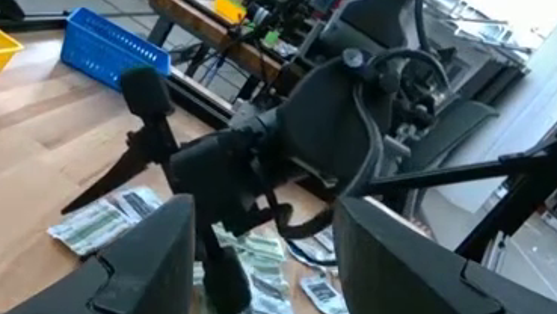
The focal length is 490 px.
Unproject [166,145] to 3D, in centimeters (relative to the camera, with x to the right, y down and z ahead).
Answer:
(-8.2, -0.8, 34.9)

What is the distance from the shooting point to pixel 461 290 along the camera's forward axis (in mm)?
69

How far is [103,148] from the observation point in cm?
49.3

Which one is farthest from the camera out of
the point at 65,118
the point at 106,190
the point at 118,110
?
the point at 118,110

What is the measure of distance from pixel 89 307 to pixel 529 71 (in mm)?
4251

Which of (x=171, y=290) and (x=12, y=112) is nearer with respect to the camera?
(x=171, y=290)

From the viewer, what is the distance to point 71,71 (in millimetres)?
610

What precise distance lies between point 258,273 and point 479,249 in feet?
1.468

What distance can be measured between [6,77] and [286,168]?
13.63 inches

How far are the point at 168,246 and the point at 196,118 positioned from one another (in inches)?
26.81

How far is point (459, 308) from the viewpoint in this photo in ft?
0.212

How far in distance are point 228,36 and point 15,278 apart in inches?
57.36

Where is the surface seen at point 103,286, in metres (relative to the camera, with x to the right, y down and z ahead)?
(-0.023, 0.017, 0.063)

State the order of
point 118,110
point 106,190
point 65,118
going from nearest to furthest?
point 106,190
point 65,118
point 118,110

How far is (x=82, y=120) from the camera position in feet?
1.693

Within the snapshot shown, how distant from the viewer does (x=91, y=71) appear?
2.022ft

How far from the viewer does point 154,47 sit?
0.710m

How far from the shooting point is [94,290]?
6.2 centimetres

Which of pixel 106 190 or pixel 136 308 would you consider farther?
pixel 106 190

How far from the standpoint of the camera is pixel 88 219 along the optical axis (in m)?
0.380

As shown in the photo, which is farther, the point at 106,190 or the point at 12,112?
the point at 12,112

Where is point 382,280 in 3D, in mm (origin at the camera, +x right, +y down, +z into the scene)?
(17, 20, 84)

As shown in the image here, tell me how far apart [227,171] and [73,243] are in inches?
5.30
